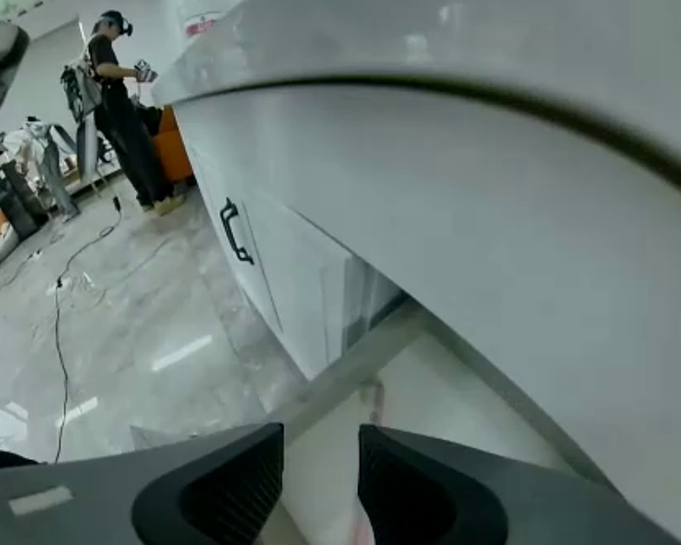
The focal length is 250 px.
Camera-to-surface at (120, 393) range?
approx. 62.9 cm
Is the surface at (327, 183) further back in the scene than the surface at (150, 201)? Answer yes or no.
no
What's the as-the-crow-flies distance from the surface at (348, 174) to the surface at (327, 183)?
approx. 2.3 cm
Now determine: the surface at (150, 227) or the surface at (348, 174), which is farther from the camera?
the surface at (150, 227)
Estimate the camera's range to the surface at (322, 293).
approx. 22.6 cm
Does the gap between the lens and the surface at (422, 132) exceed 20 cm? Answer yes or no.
no
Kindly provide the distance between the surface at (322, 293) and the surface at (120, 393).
approx. 95.4 cm
